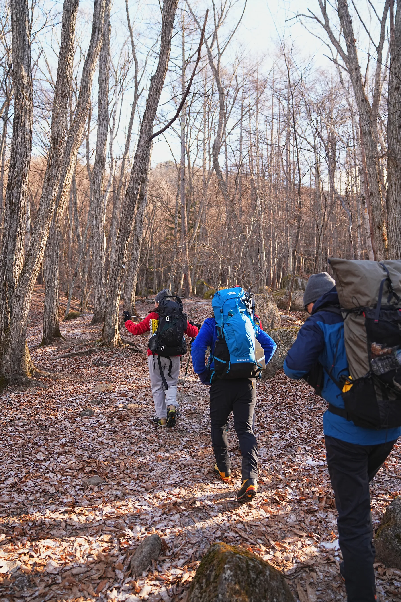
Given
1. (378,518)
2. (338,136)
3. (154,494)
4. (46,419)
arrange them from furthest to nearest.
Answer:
(338,136), (46,419), (154,494), (378,518)

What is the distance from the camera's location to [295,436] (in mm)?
5301

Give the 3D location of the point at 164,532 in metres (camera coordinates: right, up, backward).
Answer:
(-0.32, -2.02, -3.18)

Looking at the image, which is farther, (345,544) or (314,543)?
(314,543)

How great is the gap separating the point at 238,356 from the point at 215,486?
148 centimetres

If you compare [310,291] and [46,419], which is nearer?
[310,291]

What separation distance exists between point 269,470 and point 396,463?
147cm

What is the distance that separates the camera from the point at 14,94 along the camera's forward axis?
21.3 ft

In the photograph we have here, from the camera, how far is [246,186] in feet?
55.9

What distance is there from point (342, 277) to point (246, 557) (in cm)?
190

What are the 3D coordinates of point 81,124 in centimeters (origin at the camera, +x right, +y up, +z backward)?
(-287, 427, -881)

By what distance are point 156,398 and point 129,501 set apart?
1919 millimetres

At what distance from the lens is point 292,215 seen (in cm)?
2508

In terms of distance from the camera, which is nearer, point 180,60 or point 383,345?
point 383,345

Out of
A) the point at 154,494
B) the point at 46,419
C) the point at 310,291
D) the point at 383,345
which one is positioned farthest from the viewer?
the point at 46,419

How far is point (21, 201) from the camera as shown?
6.58 m

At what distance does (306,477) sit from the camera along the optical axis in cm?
408

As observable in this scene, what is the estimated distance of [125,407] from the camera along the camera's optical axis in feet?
20.9

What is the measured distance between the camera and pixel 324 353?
2.38 m

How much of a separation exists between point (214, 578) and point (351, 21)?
39.3ft

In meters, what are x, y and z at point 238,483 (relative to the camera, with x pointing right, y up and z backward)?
(0.42, -1.99, -3.98)

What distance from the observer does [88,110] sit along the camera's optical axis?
8797 millimetres

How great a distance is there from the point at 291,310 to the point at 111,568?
51.9 ft
